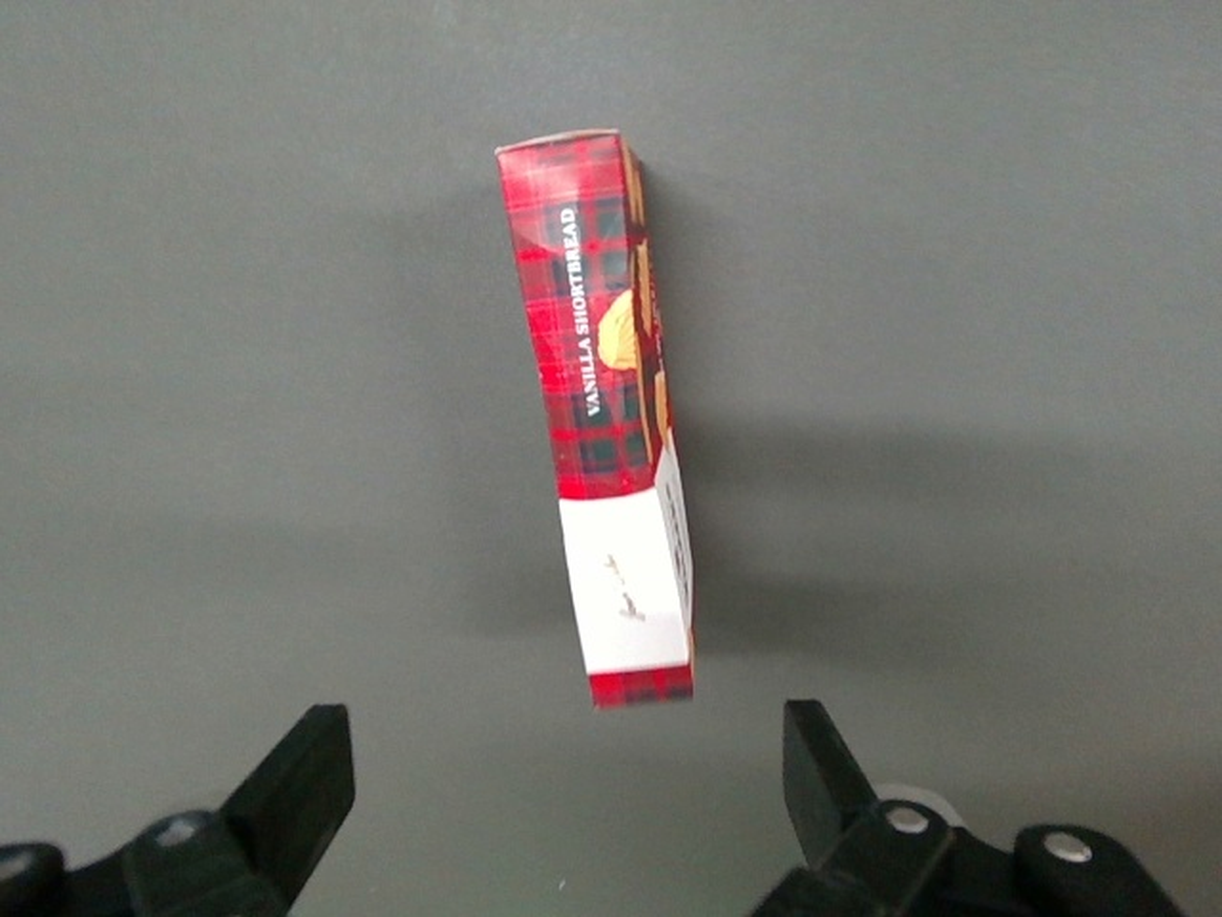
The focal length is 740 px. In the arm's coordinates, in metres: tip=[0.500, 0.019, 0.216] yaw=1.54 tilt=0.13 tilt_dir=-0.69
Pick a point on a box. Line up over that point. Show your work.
Box: pixel (575, 201)
Going straight down, the gripper lands at: (606, 528)
Gap right in the image ≈ -0.009 m
Gap up in the image ≈ 0.114 m
Image right, in the arm's axes = (cos(yaw), sin(yaw)) = (cos(1.54), sin(1.54)) = (0.031, 1.000)
Image up, in the arm's axes = (-sin(yaw), cos(yaw)) = (-1.000, 0.031)
Move = gap right × image right + gap up × image up = -0.009 × (0.031, 1.000) + 0.114 × (-1.000, 0.031) = (-0.114, -0.005) m
New position = tip + move = (0.500, 0.019) + (-0.114, -0.005) = (0.386, 0.014) m
Distance to move = √((-0.114)² + (-0.005)²) = 0.114 m
Lined up before moving (within 0.02 m)? 0.114 ≥ 0.02, so no
